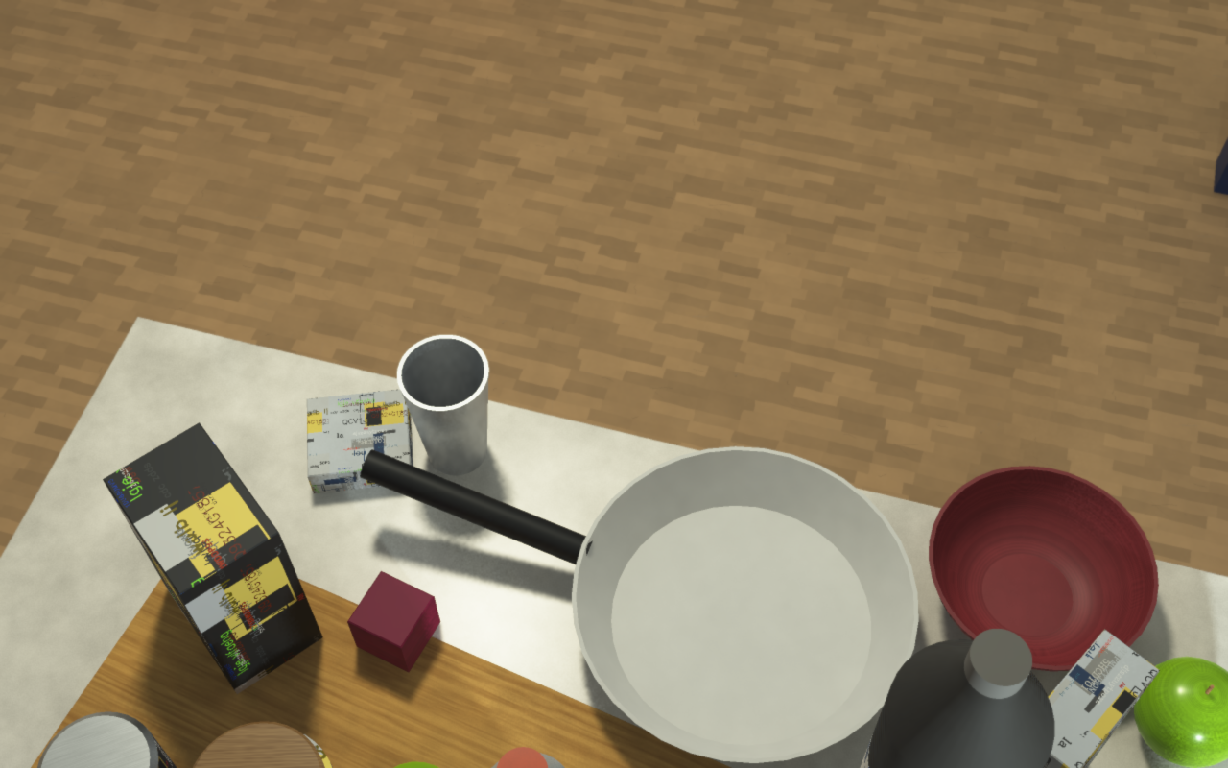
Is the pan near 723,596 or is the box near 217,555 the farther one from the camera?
The pan.

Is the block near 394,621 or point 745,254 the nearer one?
The block near 394,621.

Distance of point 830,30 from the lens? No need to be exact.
2.6 meters.

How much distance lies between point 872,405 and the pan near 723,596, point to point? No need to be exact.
1.2 meters.

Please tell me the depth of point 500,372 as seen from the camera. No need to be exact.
2.2 meters.

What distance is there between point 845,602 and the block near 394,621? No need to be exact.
0.3 meters.

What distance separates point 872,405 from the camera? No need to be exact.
2.2 meters.

